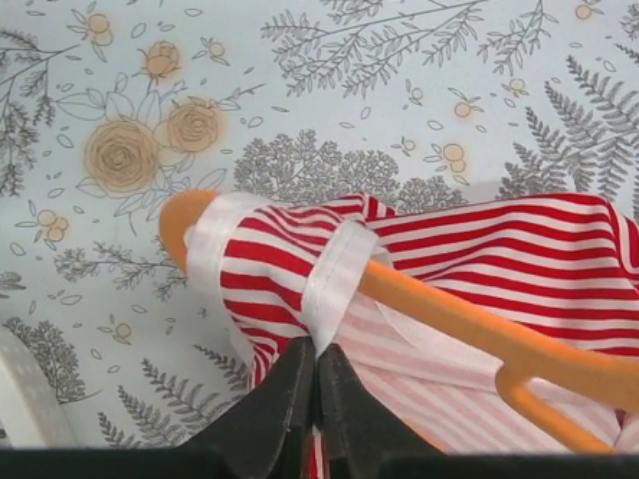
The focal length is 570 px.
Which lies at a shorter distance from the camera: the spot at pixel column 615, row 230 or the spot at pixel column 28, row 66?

the spot at pixel column 615, row 230

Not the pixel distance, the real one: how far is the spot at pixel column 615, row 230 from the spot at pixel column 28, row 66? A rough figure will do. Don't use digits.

thirty-one centimetres

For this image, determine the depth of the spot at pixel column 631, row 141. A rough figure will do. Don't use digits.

thirty-two centimetres

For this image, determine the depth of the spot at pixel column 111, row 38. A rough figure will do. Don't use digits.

thirty-one centimetres

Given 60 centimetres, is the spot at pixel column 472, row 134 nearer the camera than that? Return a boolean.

true

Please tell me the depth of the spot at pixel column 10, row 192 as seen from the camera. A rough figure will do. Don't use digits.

thirty centimetres

